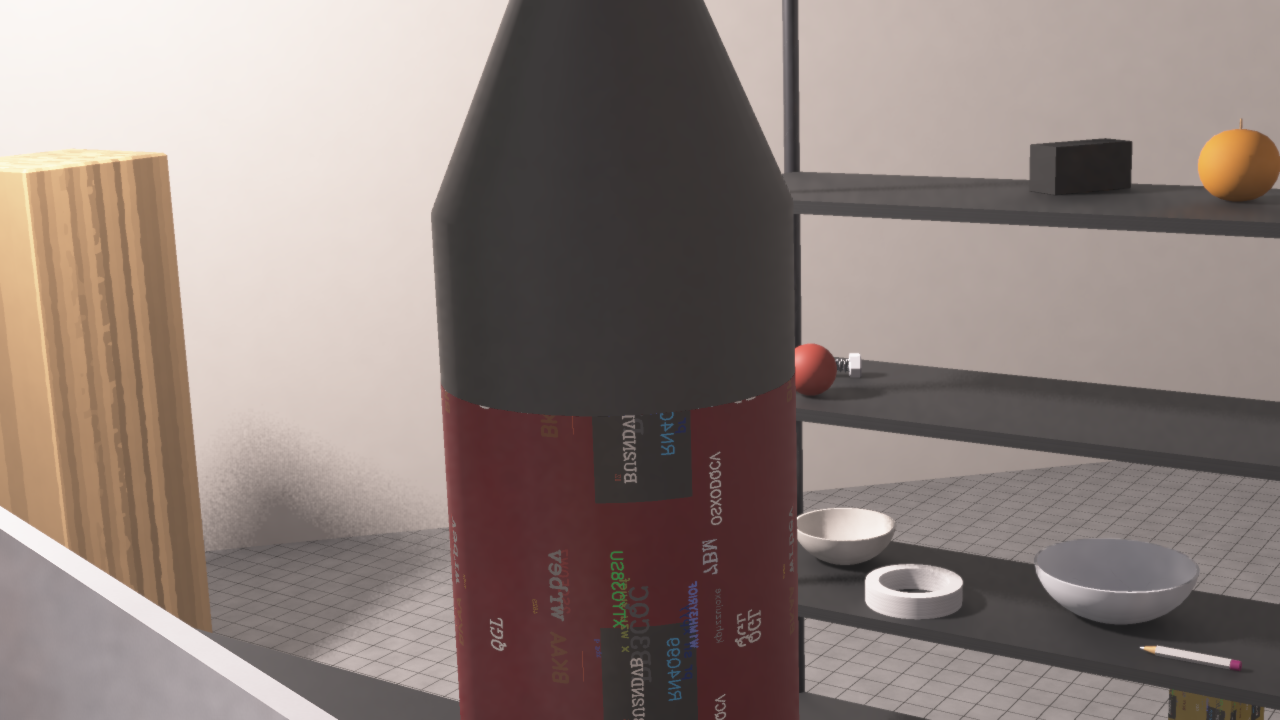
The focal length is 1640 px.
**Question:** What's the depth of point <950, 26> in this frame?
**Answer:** 3.54 m

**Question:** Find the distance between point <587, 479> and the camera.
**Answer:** 0.32 m

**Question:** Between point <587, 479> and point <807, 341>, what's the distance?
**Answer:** 3.33 m

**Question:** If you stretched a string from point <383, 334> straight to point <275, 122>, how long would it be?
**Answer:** 0.48 m

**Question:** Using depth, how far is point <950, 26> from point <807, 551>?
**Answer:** 1.91 m

